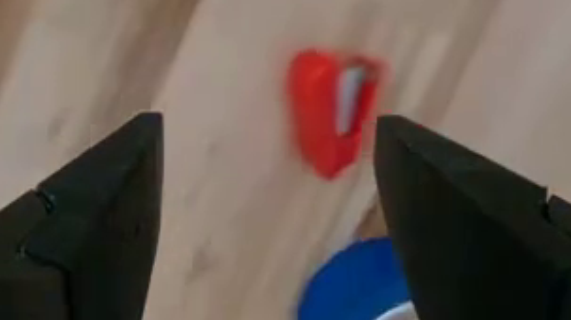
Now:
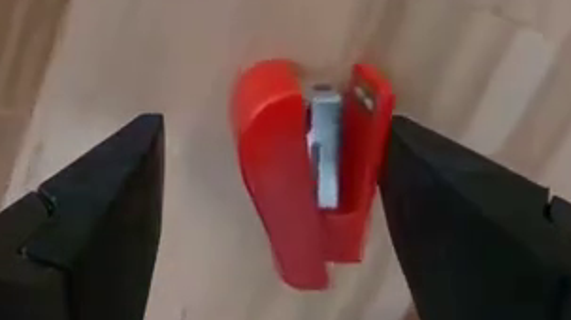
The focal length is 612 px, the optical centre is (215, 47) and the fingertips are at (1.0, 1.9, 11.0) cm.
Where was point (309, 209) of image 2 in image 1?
[330, 135]
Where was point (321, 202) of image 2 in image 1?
[337, 131]
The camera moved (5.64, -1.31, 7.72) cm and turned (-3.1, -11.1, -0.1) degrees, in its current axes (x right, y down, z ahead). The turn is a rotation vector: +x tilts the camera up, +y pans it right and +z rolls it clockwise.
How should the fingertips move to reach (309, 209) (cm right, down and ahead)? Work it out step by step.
In image 1: (330, 135)
Lens distortion: small
Corrected for the turn = (330, 135) rotated by (3.1, 11.1, 0.1) degrees = (458, 106)
Disparity in x = 458 - 309 = 149 px
Pixels from centre = 458 - 215 = 243 px
Depth = (focal length × move right - pixels from centre × move ahead) / disparity = (612 × 5.64 - 243 × 7.72) / 149 = (3451.68 - 1875.96) / 149 = 1575.72 / 149 = 10.6 cm
Right of the camera = (x - centre x) × depth / focal length = (309 - 215) × 10.6 / 612 = 1.6 cm
Down from the camera = (y - centre y) × depth / focal length = (209 - 47) × 10.6 / 612 = 2.8 cm
Offset = (right, down, depth) - fingertips = (1.6, 2.8, 10.6) - (1.0, 1.9, 11.0) = (0.6, 0.9, -0.4) cm
Would the fingertips close on that exact spot? yes
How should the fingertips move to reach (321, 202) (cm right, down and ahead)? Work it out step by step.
In image 1: (337, 131)
Lens distortion: small
Corrected for the turn = (337, 131) rotated by (3.1, 11.1, 0.1) degrees = (466, 102)
Disparity in x = 466 - 321 = 145 px
Pixels from centre = 466 - 215 = 251 px
Depth = (focal length × move right - pixels from centre × move ahead) / disparity = (612 × 5.64 - 251 × 7.72) / 145 = (3451.68 - 1937.72) / 145 = 1513.96 / 145 = 10.4 cm
Right of the camera = (x - centre x) × depth / focal length = (321 - 215) × 10.4 / 612 = 1.8 cm
Down from the camera = (y - centre y) × depth / focal length = (202 - 47) × 10.4 / 612 = 2.6 cm
Offset = (right, down, depth) - fingertips = (1.8, 2.6, 10.4) - (1.0, 1.9, 11.0) = (0.8, 0.7, -0.6) cm
Would the fingertips close on that exact spot? yes
